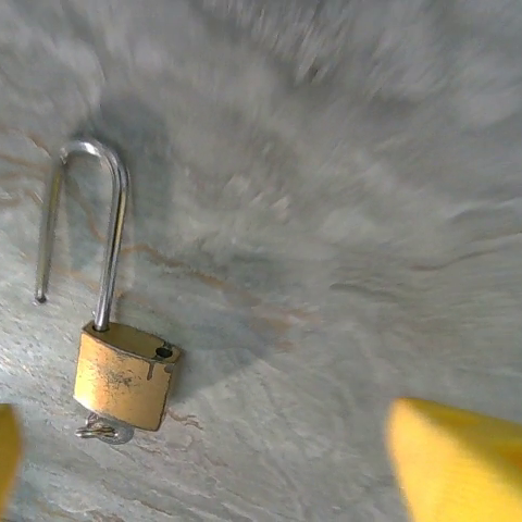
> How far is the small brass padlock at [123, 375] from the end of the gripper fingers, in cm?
3.7 cm away.
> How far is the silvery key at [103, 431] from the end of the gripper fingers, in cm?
6.0 cm away.
